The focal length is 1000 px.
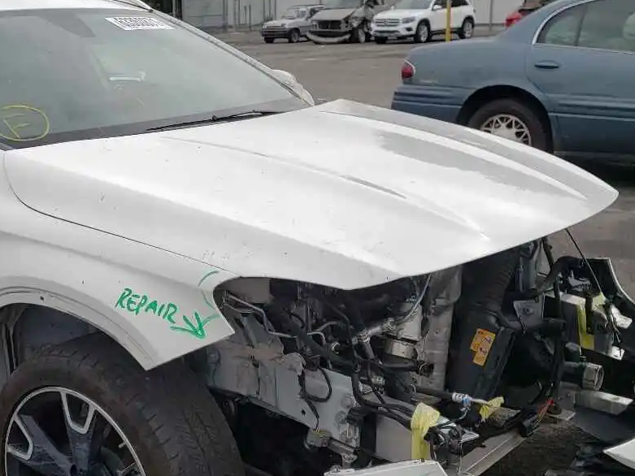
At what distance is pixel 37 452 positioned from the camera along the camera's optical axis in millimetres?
2610

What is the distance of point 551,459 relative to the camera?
3503mm

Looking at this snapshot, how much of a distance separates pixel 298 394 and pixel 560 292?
1.01 metres

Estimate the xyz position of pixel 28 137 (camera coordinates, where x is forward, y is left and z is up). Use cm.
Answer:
(280, 83, 29)

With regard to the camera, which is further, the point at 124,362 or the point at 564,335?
the point at 564,335

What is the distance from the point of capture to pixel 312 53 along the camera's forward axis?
28.1 metres

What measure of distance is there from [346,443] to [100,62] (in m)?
1.63

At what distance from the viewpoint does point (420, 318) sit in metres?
2.57

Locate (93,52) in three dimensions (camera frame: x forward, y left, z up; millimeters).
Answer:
(3381, 772, 641)

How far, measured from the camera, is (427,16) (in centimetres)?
3059

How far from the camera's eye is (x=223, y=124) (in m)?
3.19

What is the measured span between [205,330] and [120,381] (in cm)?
29

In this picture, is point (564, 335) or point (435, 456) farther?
point (564, 335)

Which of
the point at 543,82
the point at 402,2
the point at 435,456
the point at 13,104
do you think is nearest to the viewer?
the point at 435,456

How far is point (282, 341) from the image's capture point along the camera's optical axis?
8.13 ft

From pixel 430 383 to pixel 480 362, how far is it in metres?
0.14

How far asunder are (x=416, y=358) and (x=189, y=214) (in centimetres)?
67

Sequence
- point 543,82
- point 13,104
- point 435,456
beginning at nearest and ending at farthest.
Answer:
point 435,456
point 13,104
point 543,82

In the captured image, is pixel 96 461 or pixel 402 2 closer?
pixel 96 461

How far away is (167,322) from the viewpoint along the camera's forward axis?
228cm

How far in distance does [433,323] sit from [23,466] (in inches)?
46.3

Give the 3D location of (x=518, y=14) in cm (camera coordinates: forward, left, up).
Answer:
(2446, -470, 531)

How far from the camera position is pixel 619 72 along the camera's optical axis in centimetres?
773
